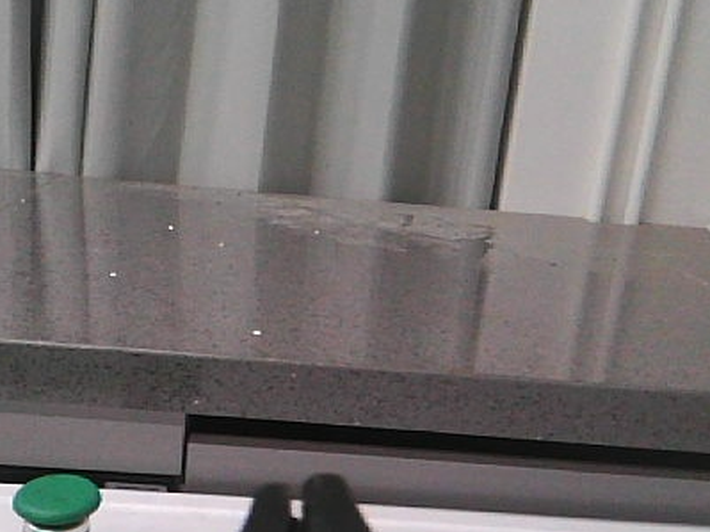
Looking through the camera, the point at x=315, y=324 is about 61.1 cm away.
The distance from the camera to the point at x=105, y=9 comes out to 105.6 cm.
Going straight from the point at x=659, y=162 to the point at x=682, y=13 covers 18.1 cm.
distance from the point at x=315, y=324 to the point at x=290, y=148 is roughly 59.3 cm
